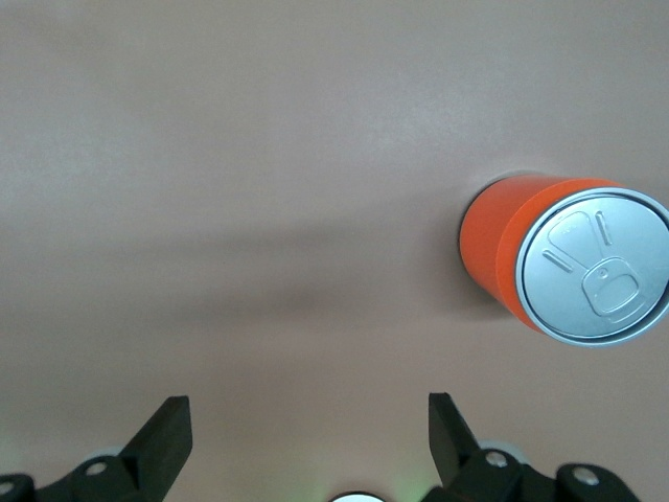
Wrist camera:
- Which direction and how far sideways to align the fingertips with the can at (570, 251)? Round it. Tell me briefly.
- Looks like 0.25 m to the right.
- What's the forward offset of the can at (570, 251) from the fingertips along the tool axis? Round it. Tell me briefly.
- 0.24 m ahead.
